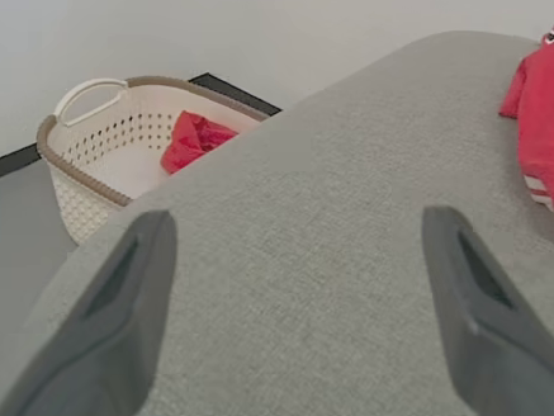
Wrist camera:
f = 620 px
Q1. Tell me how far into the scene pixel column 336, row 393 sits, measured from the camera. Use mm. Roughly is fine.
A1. ~242 millimetres.

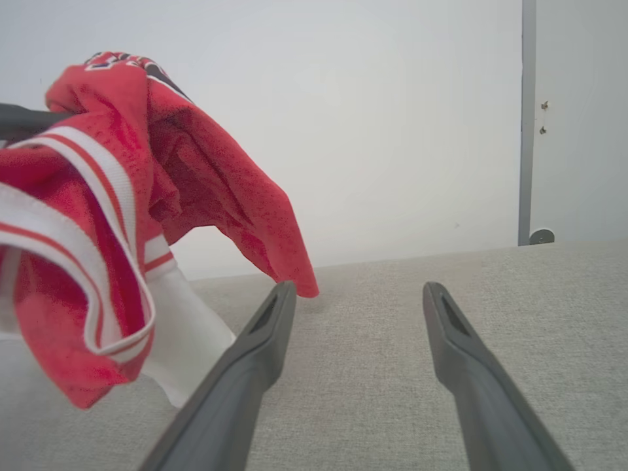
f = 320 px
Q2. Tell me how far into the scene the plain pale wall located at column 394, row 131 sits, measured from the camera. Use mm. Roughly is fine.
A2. ~491 millimetres.

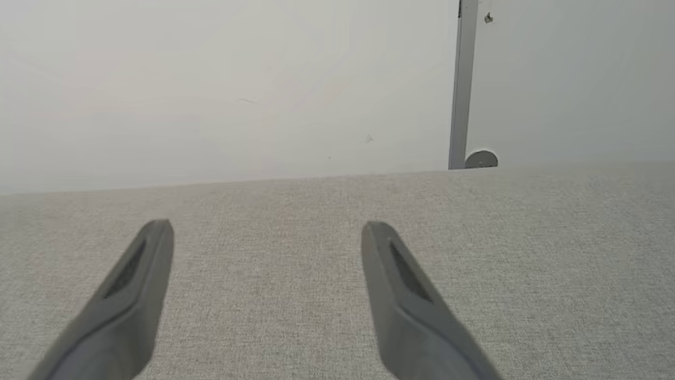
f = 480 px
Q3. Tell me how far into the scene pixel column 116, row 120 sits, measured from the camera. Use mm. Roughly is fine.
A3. ~580 millimetres.

